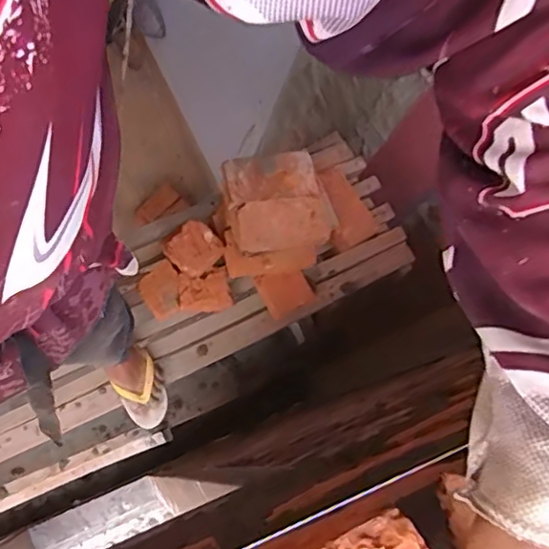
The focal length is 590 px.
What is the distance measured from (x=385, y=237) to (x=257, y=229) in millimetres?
451

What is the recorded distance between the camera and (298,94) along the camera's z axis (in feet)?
7.862

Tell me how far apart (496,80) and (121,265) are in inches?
14.06

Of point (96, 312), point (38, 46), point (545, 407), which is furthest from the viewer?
point (96, 312)

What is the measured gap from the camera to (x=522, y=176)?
0.273 meters

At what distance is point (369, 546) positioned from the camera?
0.951 ft

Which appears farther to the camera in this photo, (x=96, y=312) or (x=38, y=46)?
(x=96, y=312)

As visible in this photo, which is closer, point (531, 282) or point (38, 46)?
point (38, 46)

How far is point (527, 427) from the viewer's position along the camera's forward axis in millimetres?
281

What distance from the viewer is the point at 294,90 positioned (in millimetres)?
2419

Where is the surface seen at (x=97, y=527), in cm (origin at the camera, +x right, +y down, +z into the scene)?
(-77.7, 111.4, 242.4)

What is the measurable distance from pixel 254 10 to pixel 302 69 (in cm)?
217.3

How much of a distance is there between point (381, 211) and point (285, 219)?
0.423 metres

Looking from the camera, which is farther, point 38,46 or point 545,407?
point 545,407

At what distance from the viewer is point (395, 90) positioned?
6.071ft

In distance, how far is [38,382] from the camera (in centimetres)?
47.4

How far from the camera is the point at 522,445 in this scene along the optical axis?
0.278m

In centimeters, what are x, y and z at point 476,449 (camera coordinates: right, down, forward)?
(9.1, 8.5, 30.8)

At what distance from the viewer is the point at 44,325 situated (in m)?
0.455

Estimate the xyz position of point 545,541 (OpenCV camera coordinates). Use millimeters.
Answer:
(103, 107, 260)

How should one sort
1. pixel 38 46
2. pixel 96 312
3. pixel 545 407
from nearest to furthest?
pixel 38 46 < pixel 545 407 < pixel 96 312

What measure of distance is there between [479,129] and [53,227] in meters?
0.214

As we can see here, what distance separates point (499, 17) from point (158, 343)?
126.0 cm
